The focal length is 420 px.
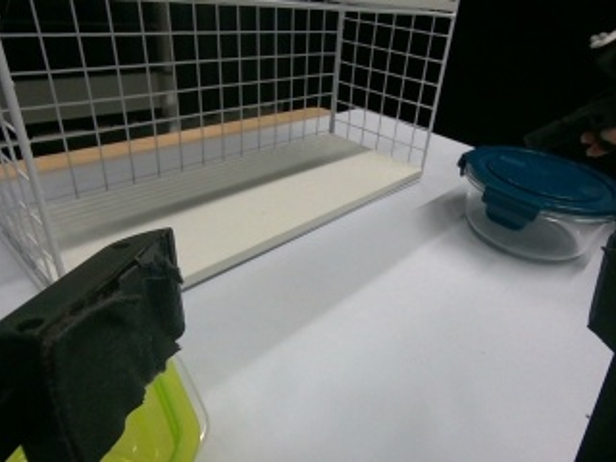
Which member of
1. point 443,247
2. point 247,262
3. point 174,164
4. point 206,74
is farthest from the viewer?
point 206,74

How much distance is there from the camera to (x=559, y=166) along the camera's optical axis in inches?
16.41

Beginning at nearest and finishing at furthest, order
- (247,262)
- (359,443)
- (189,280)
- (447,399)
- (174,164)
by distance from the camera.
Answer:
(359,443) < (447,399) < (189,280) < (247,262) < (174,164)

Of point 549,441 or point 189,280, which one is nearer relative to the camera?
point 549,441

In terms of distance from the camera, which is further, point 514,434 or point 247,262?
point 247,262

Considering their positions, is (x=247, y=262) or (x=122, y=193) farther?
(x=122, y=193)

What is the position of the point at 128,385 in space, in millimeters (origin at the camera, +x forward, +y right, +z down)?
(74, -31, 27)

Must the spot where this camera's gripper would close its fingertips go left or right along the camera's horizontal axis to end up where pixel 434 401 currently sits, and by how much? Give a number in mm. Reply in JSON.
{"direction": "right", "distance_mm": 54}

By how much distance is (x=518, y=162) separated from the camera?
0.420 meters

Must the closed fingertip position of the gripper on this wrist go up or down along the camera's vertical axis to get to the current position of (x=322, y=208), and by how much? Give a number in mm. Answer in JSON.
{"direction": "up", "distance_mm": 29}

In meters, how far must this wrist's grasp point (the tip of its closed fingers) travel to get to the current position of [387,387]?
0.161

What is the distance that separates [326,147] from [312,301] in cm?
28.7

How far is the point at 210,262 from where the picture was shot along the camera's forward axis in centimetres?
31.9

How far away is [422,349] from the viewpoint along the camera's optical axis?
10.74 inches

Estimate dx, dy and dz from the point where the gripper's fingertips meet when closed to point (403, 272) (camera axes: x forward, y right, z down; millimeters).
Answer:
(234, 60, 27)

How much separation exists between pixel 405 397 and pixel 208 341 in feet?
0.412

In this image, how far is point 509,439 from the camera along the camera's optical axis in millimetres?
218

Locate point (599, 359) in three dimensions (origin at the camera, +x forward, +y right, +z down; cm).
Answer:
(27.1, 20.3, 8.9)

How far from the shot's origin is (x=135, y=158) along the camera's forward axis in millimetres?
486

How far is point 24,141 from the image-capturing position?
0.685 feet

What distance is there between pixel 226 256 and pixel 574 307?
0.921 ft

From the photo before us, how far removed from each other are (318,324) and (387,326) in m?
0.049

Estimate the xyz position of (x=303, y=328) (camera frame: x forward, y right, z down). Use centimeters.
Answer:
(28.3, -0.3, 6.6)

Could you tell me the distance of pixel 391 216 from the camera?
42.7 cm

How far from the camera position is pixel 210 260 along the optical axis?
0.320 m

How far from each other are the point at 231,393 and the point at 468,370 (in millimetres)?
146

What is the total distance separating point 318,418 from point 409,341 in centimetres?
8.6
